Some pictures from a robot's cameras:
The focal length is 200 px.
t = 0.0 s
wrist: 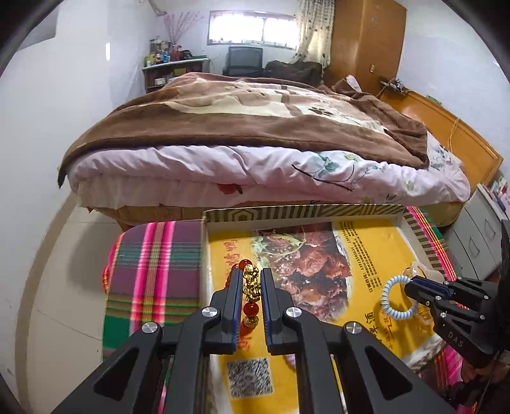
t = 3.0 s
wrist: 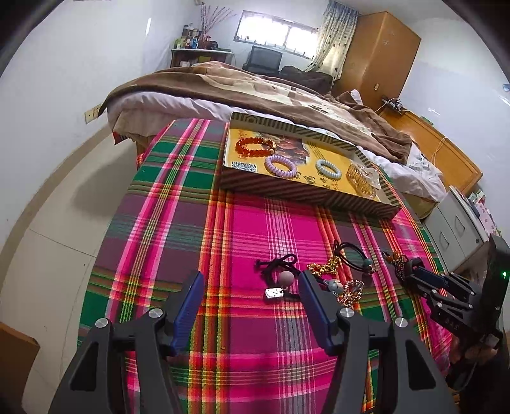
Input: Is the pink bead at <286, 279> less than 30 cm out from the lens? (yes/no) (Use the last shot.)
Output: yes
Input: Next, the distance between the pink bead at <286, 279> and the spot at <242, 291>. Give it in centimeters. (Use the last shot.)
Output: 4.2 cm
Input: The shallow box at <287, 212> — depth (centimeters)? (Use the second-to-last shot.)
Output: 24.0 cm
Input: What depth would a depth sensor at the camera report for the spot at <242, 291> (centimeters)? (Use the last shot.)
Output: 16.7 cm
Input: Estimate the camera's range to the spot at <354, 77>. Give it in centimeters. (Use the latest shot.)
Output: 161.6 cm
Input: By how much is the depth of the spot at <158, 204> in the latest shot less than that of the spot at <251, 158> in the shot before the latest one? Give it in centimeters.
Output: 26.2 cm
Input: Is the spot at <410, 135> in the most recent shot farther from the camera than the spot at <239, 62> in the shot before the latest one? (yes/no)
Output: no
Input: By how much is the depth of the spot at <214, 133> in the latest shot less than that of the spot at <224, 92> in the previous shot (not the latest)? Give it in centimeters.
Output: 45.6 cm
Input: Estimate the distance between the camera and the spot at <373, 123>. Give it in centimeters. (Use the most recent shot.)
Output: 128.7 cm
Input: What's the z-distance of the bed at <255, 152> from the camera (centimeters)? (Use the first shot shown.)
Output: 47.5 cm
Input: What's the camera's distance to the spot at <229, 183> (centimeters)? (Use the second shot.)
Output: 24.2 cm
